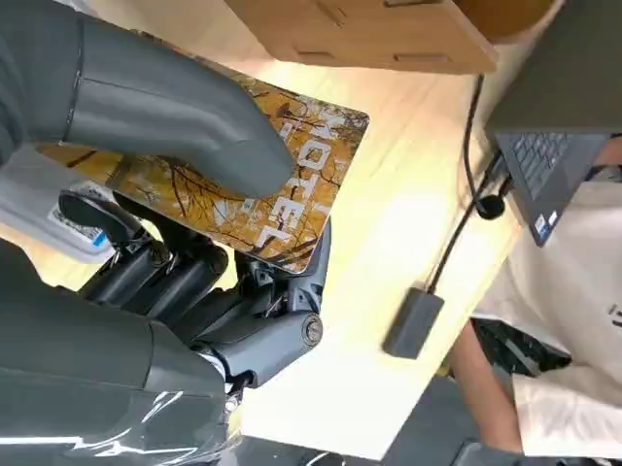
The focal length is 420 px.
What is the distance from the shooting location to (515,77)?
0.453 m

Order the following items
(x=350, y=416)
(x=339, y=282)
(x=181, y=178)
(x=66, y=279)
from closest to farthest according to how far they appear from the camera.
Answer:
(x=181, y=178), (x=66, y=279), (x=339, y=282), (x=350, y=416)

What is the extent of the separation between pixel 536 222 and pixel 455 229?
9.56 inches

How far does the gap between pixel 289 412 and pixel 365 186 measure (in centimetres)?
22.8

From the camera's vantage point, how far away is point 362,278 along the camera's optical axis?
406 millimetres

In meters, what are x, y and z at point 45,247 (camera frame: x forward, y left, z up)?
(0.197, 0.130, -0.007)

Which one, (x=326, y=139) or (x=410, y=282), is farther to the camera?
(x=410, y=282)

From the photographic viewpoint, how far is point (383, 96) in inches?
13.23

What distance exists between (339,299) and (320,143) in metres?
0.281

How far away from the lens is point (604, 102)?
1.053ft

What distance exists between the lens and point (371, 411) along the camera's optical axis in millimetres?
518

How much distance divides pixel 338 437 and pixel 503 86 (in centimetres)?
42.7

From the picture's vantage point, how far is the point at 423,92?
1.214 ft

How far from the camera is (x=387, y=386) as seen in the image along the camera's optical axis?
524 millimetres

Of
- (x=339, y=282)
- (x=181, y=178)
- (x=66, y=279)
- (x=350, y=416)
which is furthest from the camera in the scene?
(x=350, y=416)

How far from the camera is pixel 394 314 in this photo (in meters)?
0.473

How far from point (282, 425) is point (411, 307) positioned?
0.185 m

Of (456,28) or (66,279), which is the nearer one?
(456,28)

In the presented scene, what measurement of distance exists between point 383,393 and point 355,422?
5.1 centimetres

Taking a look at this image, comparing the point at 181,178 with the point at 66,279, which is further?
the point at 66,279

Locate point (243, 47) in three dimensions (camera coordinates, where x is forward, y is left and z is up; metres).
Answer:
(0.242, 0.039, 0.108)

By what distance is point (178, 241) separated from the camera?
5.91 inches

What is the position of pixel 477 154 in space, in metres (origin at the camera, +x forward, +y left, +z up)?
(0.476, -0.183, 0.086)
